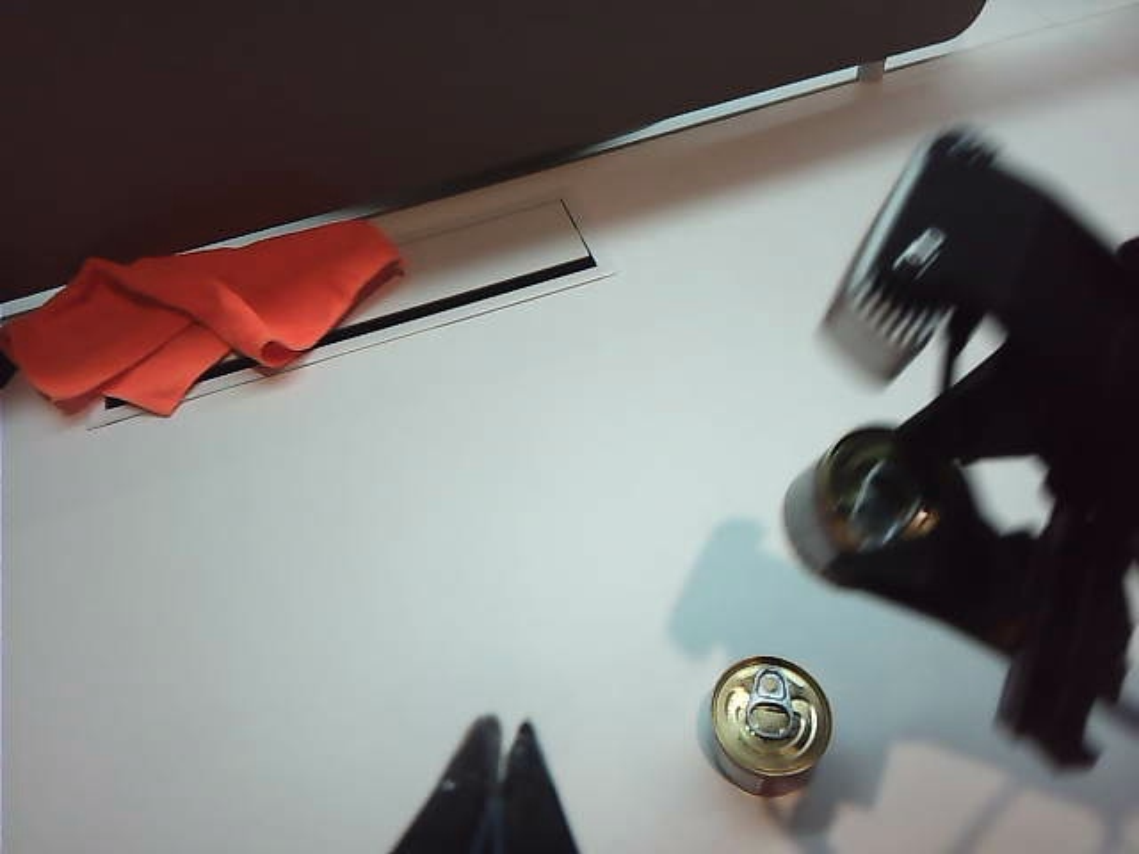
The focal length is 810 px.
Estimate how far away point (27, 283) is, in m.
0.637
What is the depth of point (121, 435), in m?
0.571
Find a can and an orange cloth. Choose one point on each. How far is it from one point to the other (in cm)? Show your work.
Can: pixel (773, 719), depth ≈ 33.6 cm
Orange cloth: pixel (132, 330), depth ≈ 62.2 cm
Offset across the image ≈ 46.8 cm
Depth offset = 62.2 - 33.6 = 28.6 cm
Total distance = √(offset across the image² + depth offset²) = √(46.8² + 28.6²) = 54.8 cm
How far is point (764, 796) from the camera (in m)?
0.380
